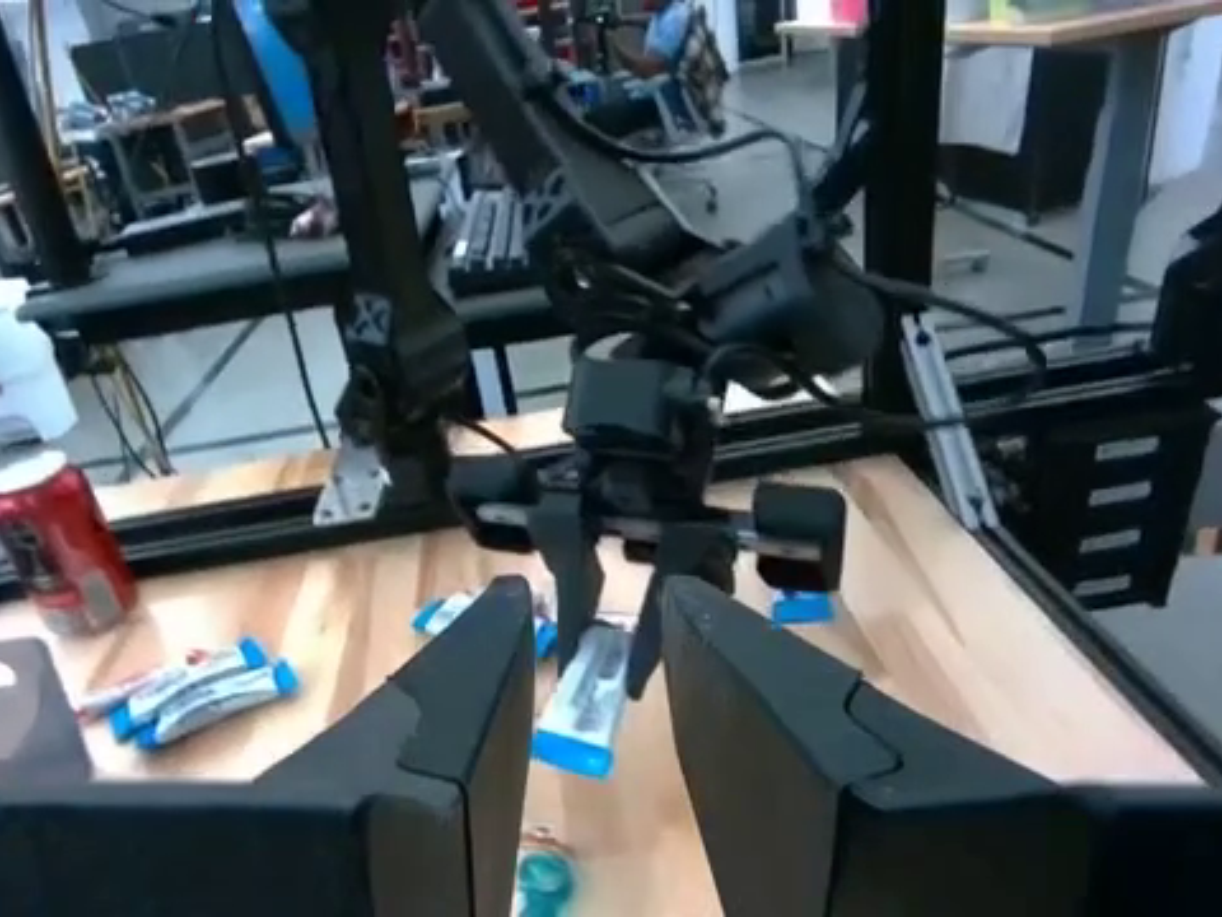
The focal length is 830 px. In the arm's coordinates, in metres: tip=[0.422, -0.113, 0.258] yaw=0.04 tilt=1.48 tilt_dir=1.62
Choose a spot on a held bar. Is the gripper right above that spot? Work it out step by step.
Held bar: at (589, 694)
Going straight down, the gripper lands: below the image
Offset right in the image ≈ -0.007 m
Offset up in the image ≈ 0.179 m
Image right, in the arm's axes = (cos(yaw), sin(yaw)) = (cos(0.04), sin(0.04)) = (0.999, 0.040)
Image up, in the arm's axes = (-sin(yaw), cos(yaw)) = (-0.040, 0.999)
Move = offset right * image right + offset up * image up = -0.007 * (0.999, 0.040) + 0.179 * (-0.040, 0.999) = (-0.014, 0.179) m
Goal = tip + move = (0.422, -0.113) + (-0.014, 0.179) = (0.408, 0.066) m
Distance to move = sqrt((-0.014)^2 + 0.179^2) = 0.180 m
Lined up (within 0.02 m)? 0.180 >= 0.02, so no
